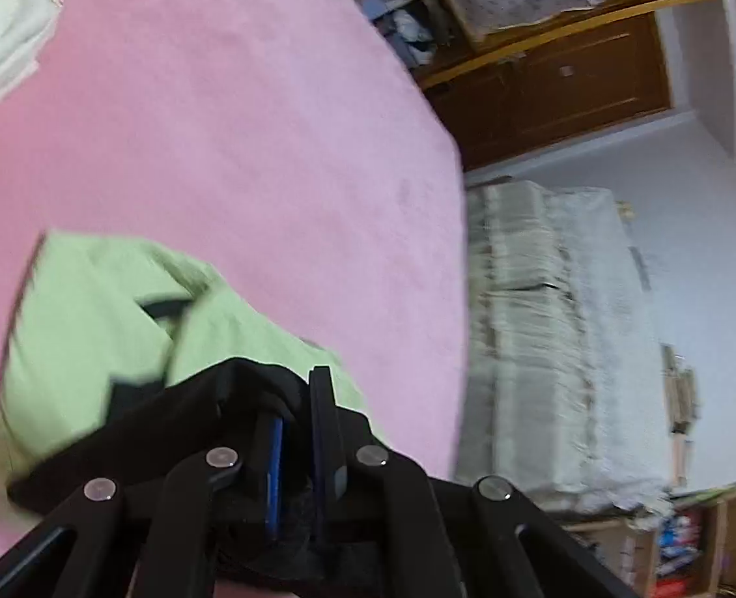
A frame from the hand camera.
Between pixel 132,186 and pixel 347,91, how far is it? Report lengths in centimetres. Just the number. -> 62.8
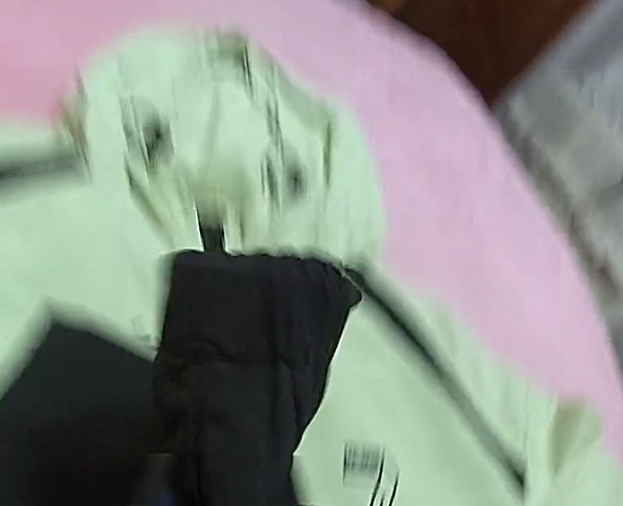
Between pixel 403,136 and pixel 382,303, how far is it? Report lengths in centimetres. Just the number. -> 30.7
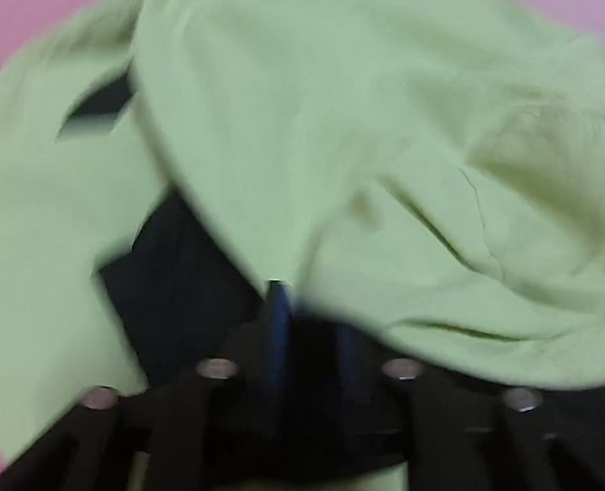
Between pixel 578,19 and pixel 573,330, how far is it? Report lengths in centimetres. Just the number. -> 44.4
